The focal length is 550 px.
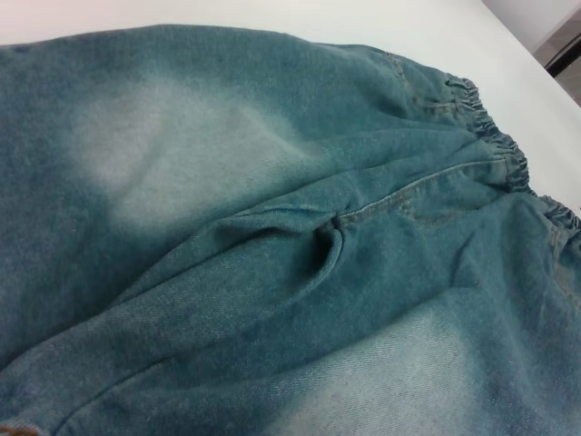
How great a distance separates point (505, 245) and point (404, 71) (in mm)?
169

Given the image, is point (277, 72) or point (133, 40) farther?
point (277, 72)

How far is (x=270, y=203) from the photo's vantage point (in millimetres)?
298

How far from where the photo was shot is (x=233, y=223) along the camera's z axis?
0.276m

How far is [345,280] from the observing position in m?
0.331

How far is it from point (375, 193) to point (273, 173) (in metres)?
0.076

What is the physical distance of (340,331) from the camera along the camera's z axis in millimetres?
307

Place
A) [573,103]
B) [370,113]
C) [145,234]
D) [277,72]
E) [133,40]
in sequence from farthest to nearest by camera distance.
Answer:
[573,103] > [370,113] > [277,72] > [133,40] > [145,234]

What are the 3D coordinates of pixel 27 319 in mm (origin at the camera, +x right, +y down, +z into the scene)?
(-102, 39, 222)

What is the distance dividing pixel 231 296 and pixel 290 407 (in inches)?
2.30

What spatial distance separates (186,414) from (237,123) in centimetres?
19.1

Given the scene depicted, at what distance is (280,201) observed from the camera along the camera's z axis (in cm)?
30.2

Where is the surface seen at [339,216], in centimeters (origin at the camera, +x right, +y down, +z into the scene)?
(3.4, -0.3, 33.5)

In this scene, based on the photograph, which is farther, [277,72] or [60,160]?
[277,72]

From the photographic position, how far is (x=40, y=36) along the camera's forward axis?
0.324 meters

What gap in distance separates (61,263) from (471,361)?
0.244 metres

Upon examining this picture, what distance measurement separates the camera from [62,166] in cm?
27.0

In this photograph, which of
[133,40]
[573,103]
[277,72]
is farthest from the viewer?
[573,103]

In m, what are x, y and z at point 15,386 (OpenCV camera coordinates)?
(-0.097, 0.060, 0.201)

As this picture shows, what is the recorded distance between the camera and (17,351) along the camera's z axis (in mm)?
213

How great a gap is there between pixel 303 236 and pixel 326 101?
0.466 ft

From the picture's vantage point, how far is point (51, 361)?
211 millimetres
